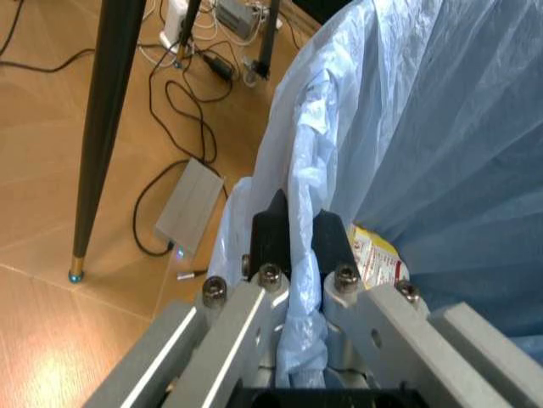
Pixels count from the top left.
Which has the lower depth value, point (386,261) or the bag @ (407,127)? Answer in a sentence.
The bag @ (407,127) is closer to the camera.
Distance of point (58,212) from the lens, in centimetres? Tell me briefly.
74.5 centimetres, roughly.
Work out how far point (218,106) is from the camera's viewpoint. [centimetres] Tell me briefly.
119.5 centimetres from the camera.
